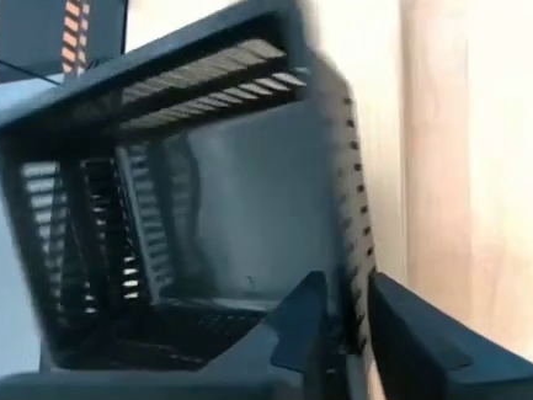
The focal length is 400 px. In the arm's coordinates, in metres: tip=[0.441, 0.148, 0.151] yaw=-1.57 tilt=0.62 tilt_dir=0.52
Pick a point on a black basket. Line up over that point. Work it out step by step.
Black basket: pixel (179, 161)
Going straight down, the gripper lands at: (346, 294)
Gap right in the image ≈ -0.093 m
Gap up in the image ≈ 0.064 m
Image right, in the arm's axes = (cos(yaw), sin(yaw)) = (cos(-1.57), sin(-1.57)) = (0.001, -1.000)
Image up, in the arm's axes = (-sin(yaw), cos(yaw)) = (1.000, 0.001)
Move = gap right × image right + gap up × image up = -0.093 × (0.001, -1.000) + 0.064 × (1.000, 0.001) = (0.064, 0.093) m
Goal = tip + move = (0.441, 0.148) + (0.064, 0.093) = (0.505, 0.241) m
Length of the move = √(0.064² + 0.093²) = 0.113 m
Lined up before the move (within 0.02 m)? 0.113 ≥ 0.02, so no
